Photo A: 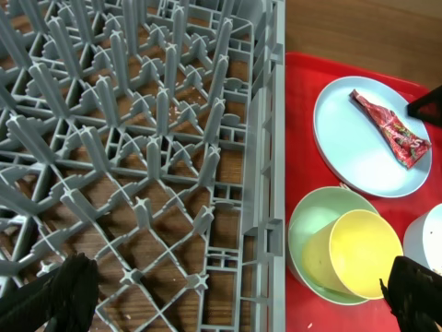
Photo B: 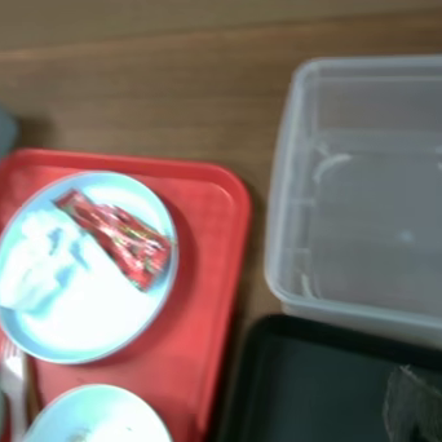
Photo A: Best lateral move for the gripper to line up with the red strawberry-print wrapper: right.
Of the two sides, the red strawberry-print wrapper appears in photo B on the left.
